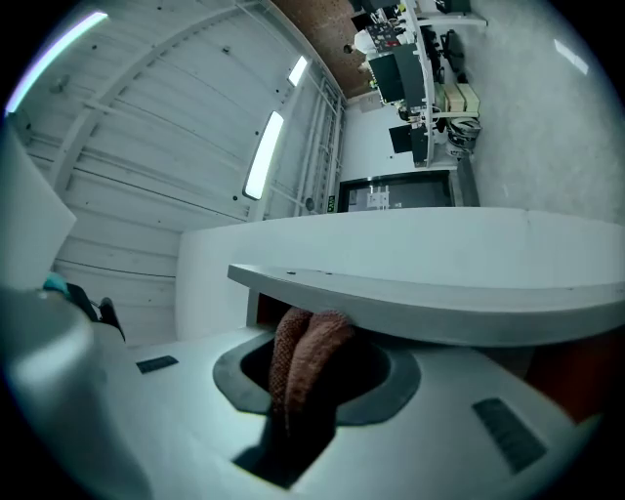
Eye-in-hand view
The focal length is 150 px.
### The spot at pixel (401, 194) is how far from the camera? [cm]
281.1 cm

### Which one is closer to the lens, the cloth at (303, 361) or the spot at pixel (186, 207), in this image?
the cloth at (303, 361)

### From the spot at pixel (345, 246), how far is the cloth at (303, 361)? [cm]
15.6 cm

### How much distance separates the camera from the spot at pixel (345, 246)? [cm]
20.0 cm

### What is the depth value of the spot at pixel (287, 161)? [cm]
242.9 cm

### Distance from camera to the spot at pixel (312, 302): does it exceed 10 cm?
no

